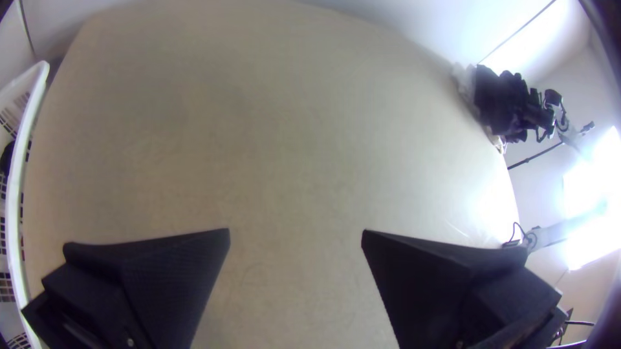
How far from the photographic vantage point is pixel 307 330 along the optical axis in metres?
0.198

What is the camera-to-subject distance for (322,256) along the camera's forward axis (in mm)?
230

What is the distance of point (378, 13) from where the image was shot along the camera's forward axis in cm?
52.7

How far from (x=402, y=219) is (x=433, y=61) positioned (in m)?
0.563

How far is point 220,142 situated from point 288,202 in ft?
0.326

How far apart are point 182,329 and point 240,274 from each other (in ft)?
0.469

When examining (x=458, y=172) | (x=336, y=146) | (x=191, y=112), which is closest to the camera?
(x=191, y=112)

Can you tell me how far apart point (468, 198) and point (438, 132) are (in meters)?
0.157

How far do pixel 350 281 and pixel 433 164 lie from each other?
260 millimetres

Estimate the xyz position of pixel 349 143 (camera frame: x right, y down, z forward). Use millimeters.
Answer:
(73, -47, 289)

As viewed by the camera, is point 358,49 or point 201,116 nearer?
point 201,116

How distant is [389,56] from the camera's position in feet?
1.367

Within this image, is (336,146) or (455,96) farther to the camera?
(455,96)

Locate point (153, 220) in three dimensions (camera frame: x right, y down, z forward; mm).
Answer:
(-138, 40, 184)

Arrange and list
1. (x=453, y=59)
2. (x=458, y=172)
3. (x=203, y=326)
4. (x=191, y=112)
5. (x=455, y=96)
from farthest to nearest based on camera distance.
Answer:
(x=453, y=59), (x=455, y=96), (x=458, y=172), (x=191, y=112), (x=203, y=326)

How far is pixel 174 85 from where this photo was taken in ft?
0.763

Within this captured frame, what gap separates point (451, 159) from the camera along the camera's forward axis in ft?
1.238

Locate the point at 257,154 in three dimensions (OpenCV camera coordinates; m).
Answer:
(-0.041, -0.026, 0.241)

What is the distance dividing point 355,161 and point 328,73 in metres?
0.152

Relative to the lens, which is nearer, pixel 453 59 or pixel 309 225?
pixel 309 225

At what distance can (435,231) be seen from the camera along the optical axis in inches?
11.83

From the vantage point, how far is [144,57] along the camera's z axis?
22.9 centimetres

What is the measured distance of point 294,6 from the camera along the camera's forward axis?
370 millimetres
